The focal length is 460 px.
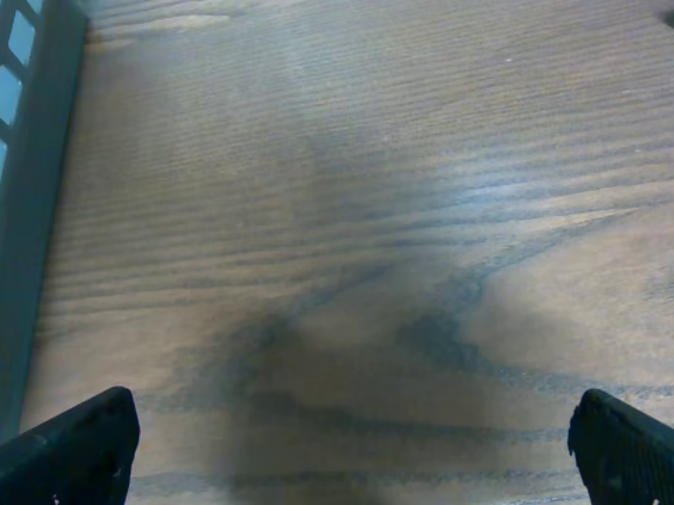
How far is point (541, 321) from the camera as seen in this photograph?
182 millimetres

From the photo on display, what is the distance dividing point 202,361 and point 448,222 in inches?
4.90

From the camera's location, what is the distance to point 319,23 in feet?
0.871

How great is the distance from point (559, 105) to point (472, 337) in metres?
0.124

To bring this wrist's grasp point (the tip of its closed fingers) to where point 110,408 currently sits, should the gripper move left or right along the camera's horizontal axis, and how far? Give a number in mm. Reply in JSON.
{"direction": "left", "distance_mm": 46}

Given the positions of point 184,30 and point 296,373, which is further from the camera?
point 184,30

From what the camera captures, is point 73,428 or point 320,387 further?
point 320,387

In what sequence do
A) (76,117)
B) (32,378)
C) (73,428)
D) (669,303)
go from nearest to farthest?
(73,428), (669,303), (32,378), (76,117)

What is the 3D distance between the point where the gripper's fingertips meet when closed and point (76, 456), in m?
0.049

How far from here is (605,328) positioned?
0.177m

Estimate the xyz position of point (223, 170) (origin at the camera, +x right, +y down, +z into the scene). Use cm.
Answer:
(-5.8, -4.2, 23.5)

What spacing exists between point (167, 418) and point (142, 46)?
8.64 inches

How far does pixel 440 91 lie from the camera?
23.3 centimetres

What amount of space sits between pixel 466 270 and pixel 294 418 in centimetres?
9.5

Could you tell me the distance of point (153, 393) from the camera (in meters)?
0.197

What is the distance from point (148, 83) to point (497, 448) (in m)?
0.262

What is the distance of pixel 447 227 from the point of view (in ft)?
0.670

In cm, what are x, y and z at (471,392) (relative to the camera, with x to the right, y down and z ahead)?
(5.3, 5.5, 17.7)

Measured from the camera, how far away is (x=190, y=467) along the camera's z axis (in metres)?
0.183

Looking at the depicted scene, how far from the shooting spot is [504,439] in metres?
0.169

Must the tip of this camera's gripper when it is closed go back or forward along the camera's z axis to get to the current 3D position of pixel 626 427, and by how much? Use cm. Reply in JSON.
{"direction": "back", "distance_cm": 2.1}

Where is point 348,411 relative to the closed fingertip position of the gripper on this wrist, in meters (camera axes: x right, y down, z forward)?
(0.003, 0.030, 0.086)

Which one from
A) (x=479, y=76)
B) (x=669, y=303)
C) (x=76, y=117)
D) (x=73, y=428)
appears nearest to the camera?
(x=73, y=428)

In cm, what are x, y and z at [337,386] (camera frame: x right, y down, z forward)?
(0.0, 5.5, 18.6)

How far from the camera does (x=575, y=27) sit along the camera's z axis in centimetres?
23.6

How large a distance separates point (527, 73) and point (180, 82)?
190 mm
